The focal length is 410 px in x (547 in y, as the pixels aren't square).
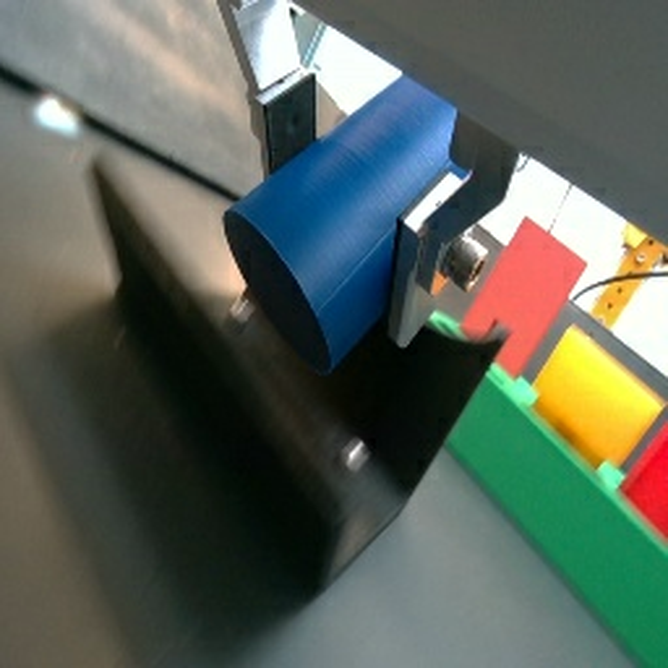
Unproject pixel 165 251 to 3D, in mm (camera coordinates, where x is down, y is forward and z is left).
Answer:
(-18, 117, 46)

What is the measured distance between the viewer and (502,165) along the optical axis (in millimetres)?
91

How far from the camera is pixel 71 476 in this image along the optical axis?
0.096m

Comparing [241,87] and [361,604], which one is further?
[241,87]

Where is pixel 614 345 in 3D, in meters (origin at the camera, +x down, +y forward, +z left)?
(0.011, 0.516, -0.368)

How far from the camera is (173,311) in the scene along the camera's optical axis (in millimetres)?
116

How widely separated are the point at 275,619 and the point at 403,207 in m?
0.092

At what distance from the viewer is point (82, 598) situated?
0.079 m

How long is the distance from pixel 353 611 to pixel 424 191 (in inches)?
3.75

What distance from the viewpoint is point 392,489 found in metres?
0.176

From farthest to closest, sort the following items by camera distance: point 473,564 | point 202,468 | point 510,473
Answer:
point 510,473 → point 473,564 → point 202,468

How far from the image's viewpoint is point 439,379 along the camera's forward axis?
0.173 m

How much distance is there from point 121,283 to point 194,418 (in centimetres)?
5.2

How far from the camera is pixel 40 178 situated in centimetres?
19.0

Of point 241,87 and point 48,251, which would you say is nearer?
point 48,251

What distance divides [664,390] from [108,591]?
607mm

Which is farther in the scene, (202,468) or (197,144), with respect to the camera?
(197,144)

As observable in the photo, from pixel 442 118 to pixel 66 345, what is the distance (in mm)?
130

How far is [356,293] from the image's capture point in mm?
115

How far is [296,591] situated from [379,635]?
0.029 m

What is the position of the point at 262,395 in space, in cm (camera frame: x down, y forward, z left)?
(1.1, 9.7, 1.5)

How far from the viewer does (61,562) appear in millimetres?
81

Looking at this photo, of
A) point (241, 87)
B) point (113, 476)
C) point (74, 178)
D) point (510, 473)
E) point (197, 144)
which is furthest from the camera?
point (241, 87)
